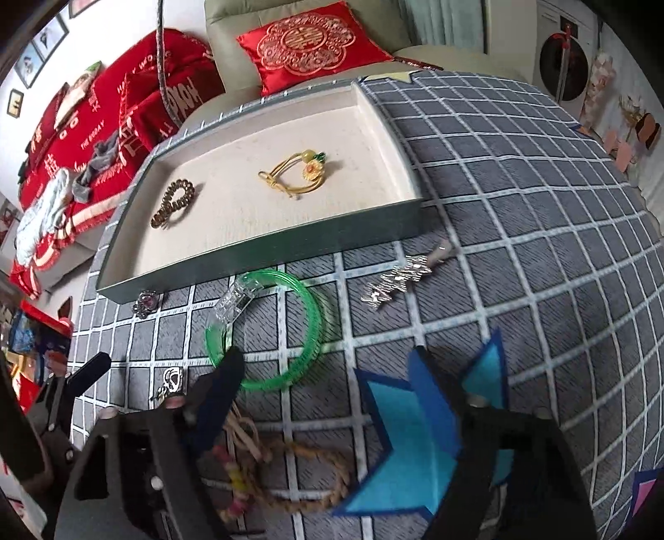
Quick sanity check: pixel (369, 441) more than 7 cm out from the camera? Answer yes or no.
Yes
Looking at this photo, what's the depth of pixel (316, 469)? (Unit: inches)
4.4 in
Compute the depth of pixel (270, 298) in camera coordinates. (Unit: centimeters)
16.3 cm
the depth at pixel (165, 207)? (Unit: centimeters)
22.5 cm
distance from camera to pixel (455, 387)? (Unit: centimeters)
7.5 cm
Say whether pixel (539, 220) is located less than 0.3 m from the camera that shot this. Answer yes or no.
Yes
